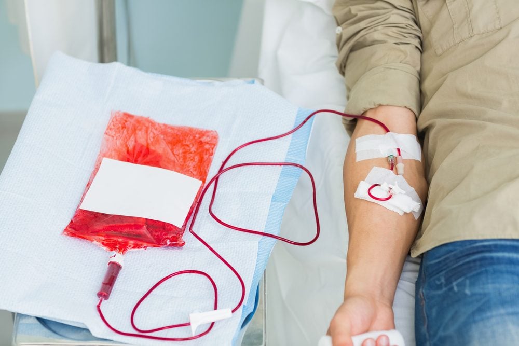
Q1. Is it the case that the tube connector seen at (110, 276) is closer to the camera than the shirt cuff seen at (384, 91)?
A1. yes

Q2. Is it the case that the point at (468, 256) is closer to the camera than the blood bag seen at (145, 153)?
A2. yes

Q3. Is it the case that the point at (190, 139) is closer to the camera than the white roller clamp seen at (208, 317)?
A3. no

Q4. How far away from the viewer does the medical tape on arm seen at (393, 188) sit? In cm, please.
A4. about 107 centimeters

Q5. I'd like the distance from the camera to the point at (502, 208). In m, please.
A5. about 0.96 meters

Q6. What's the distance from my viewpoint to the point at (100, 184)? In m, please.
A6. about 1.08 meters

